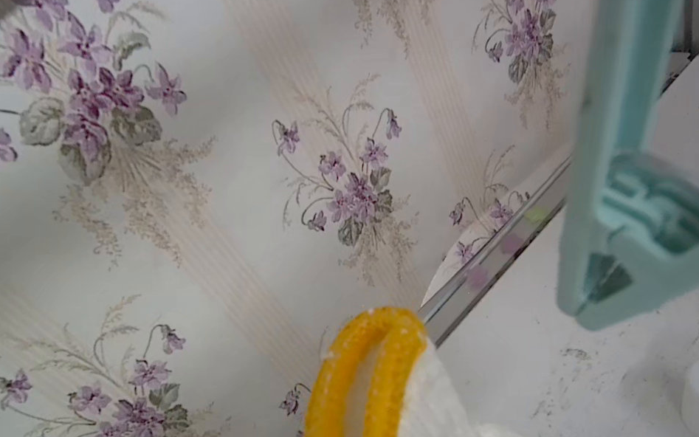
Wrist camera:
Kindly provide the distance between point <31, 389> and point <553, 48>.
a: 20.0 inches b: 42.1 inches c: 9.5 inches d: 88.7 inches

a

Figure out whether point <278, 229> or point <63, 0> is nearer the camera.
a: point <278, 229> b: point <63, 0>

b

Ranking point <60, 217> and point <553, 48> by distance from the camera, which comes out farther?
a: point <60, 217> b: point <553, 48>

b

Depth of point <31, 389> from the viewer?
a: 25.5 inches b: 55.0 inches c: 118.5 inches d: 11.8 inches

d

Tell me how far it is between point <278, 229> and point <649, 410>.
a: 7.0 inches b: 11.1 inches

b

